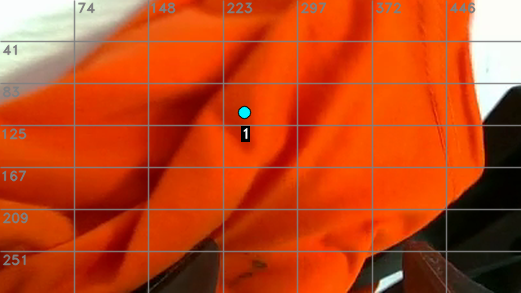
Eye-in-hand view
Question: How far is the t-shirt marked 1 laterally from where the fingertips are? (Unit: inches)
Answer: 0.6 inches left.

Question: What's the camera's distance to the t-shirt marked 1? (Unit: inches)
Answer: Around 5.2 inches.

